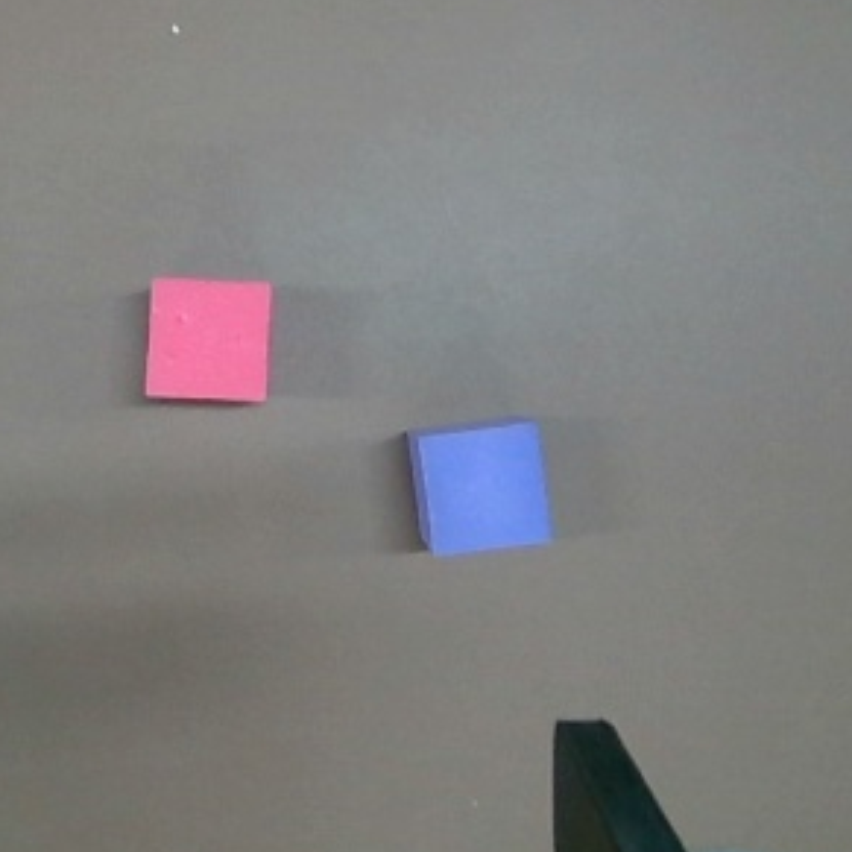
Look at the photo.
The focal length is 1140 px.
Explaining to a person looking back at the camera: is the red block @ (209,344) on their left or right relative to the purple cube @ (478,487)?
Right

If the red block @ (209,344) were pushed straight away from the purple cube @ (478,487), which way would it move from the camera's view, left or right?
Left

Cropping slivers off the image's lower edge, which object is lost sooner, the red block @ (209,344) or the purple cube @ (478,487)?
The purple cube

